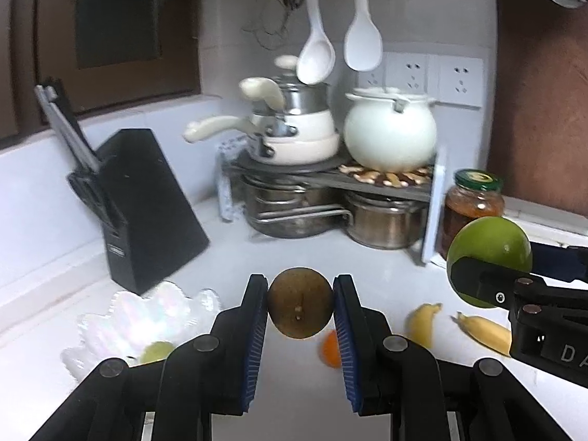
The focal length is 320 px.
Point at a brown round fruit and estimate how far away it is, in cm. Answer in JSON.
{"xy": [299, 291], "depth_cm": 11.1}
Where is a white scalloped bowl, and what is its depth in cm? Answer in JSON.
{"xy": [135, 322], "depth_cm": 32.9}
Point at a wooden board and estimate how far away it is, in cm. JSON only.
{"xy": [561, 95], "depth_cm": 37.9}
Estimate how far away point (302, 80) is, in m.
0.510
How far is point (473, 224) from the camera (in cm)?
15.6
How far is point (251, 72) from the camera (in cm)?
65.7
